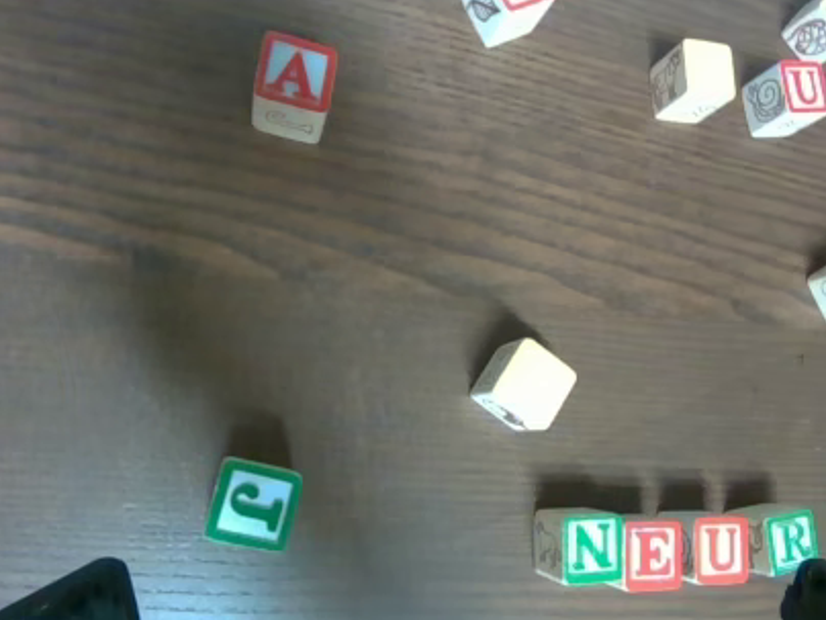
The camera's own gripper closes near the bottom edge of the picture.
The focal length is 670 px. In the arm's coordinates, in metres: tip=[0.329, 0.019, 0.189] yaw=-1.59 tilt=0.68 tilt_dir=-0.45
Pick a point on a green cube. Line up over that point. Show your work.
Green cube: at (256, 494)
Where the gripper would land: (299, 506)
Error right in the image ≈ -0.019 m
Error up in the image ≈ 0.007 m
Image right, in the arm's axes = (cos(yaw), sin(yaw)) = (cos(-1.59), sin(-1.59)) = (-0.019, -1.000)
Image up, in the arm's axes = (-sin(yaw), cos(yaw)) = (1.000, -0.019)
Move = error right * image right + error up * image up = -0.019 * (-0.019, -1.000) + 0.007 * (1.000, -0.019) = (0.007, 0.019) m
New position = tip + move = (0.329, 0.019) + (0.007, 0.019) = (0.336, 0.038) m
Length of the move = sqrt(0.007^2 + 0.019^2) = 0.02025 m
Lined up before the move (within 0.02 m)? 0.02025 >= 0.02, so no
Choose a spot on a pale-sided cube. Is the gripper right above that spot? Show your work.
Pale-sided cube: at (692, 76)
Where the gripper would land: (299, 506)
Error right in the image ≈ 0.180 m
Error up in the image ≈ 0.213 m
Image right, in the arm's axes = (cos(yaw), sin(yaw)) = (cos(-1.59), sin(-1.59)) = (-0.019, -1.000)
Image up, in the arm's axes = (-sin(yaw), cos(yaw)) = (1.000, -0.019)
Move = error right * image right + error up * image up = 0.180 * (-0.019, -1.000) + 0.213 * (1.000, -0.019) = (0.210, -0.184) m
New position = tip + move = (0.329, 0.019) + (0.210, -0.184) = (0.539, -0.165) m
Length of the move = sqrt(0.210^2 + (-0.184)^2) = 0.279 m
Lined up (within 0.02 m)? 0.279 >= 0.02, so no
